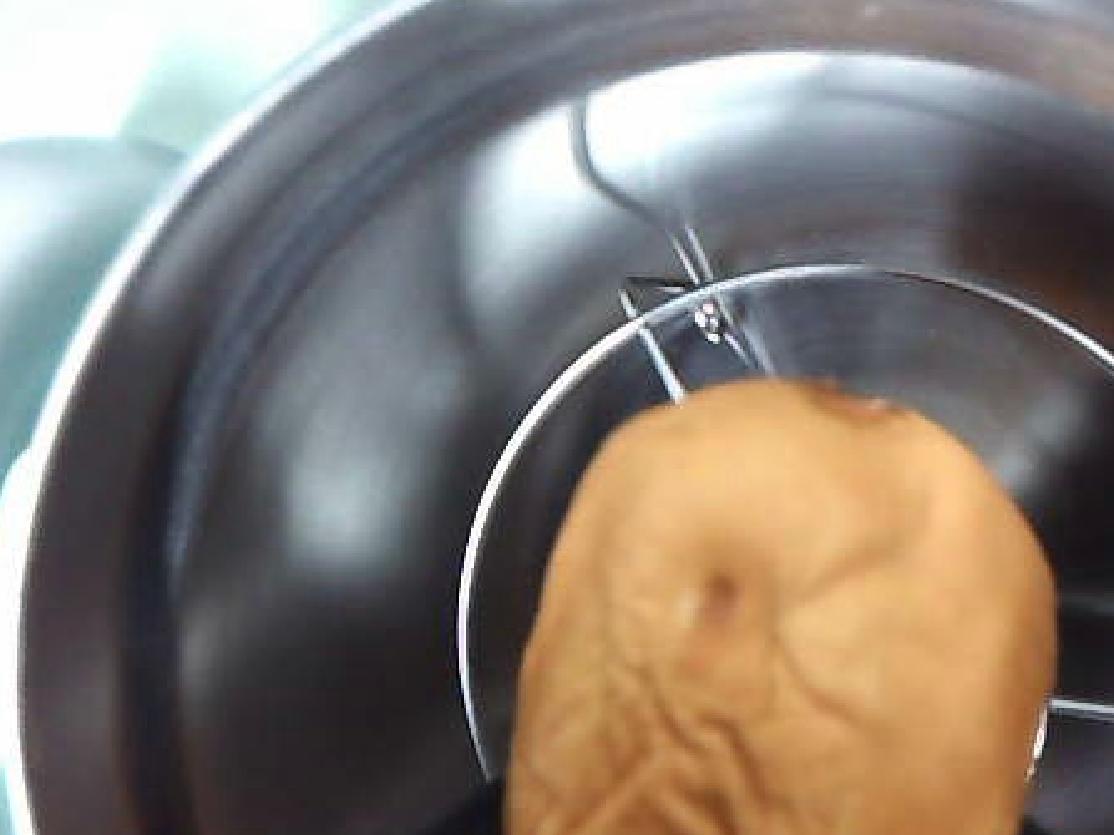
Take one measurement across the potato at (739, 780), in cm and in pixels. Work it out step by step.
Actual span ≈ 4.0 cm
Endpoints: (513, 745), (1020, 824)
Span in pixels = √((1020 − 513)² + (824 − 745)²) = 513 px
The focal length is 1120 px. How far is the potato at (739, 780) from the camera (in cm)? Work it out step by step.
Distance = focal length × actual span ÷ span in pixels = 1120 × 4.0 ÷ 513 = 8.7 cm
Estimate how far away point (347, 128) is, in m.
0.12
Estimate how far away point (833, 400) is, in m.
0.09
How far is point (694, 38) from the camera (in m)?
0.13
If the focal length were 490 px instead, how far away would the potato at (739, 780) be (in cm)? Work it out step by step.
Distance = focal length × actual span ÷ span in pixels = 490 × 4.0 ÷ 513 = 3.8 cm
